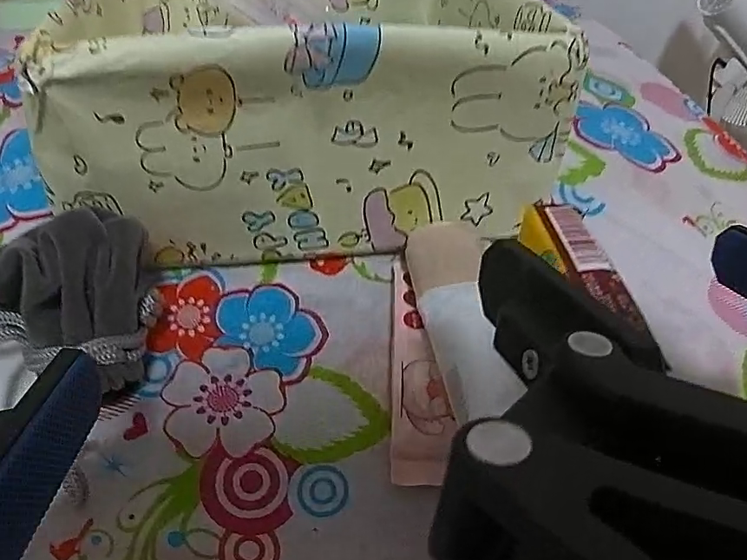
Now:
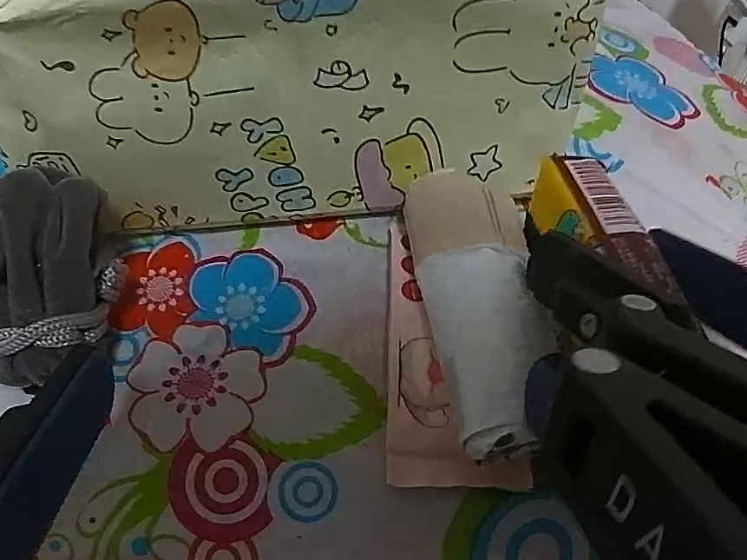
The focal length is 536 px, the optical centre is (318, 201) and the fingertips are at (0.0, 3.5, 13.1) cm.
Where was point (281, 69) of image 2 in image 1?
[303, 128]
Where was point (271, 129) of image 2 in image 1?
[293, 179]
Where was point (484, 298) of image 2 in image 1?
[476, 326]
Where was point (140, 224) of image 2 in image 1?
[171, 258]
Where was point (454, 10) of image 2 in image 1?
[452, 79]
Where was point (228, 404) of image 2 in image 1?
[253, 416]
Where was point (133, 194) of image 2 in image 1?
[167, 231]
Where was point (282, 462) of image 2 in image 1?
[300, 465]
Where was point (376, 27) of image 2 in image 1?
[386, 93]
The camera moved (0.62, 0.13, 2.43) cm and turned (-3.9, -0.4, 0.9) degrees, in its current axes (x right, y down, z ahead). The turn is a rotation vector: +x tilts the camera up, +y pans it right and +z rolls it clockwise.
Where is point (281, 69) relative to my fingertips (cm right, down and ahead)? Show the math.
Match in image 1: (303, 128)
Lens distortion: small
Corrected for the turn = (303, 128) rotated by (3.9, 0.4, -0.9) degrees = (305, 91)
Shift in x = 305 - 281 = 24 px
Pixels from centre = 305 - 318 = -13 px
Depth = (focal length × move right - pixels from centre × move ahead) / shift = (536 × 0.62 - (-13) × 2.43) / 24 = (332.32 - (-31.59)) / 24 = 363.91 / 24 = 15.2 cm
Right of the camera = (x - centre x) × depth / focal length = (281 - 318) × 15.2 / 536 = -1.0 cm
Down from the camera = (y - centre y) × depth / focal length = (69 - 201) × 15.2 / 536 = -3.7 cm
Offset = (right, down, depth) - fingertips = (-1.0, -3.7, 15.2) - (0.0, 3.5, 13.1) = (-1.0, -7.2, 2.1) cm
Would closing now pinch that exact spot? no
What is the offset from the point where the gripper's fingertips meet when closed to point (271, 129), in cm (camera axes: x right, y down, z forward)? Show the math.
Match in image 1: (293, 179)
Lens distortion: small
Corrected for the turn = (293, 179) rotated by (3.9, 0.4, -0.9) degrees = (296, 143)
Shift in x = 296 - 271 = 25 px
Pixels from centre = 296 - 318 = -22 px
Depth = (focal length × move right - pixels from centre × move ahead) / shift = (536 × 0.62 - (-22) × 2.43) / 25 = (332.32 - (-53.46)) / 25 = 385.78 / 25 = 15.4 cm
Right of the camera = (x - centre x) × depth / focal length = (271 - 318) × 15.4 / 536 = -1.4 cm
Down from the camera = (y - centre y) × depth / focal length = (129 - 201) × 15.4 / 536 = -2.1 cm
Offset = (right, down, depth) - fingertips = (-1.4, -2.1, 15.4) - (0.0, 3.5, 13.1) = (-1.4, -5.6, 2.3) cm
Would closing now pinch that exact spot? no
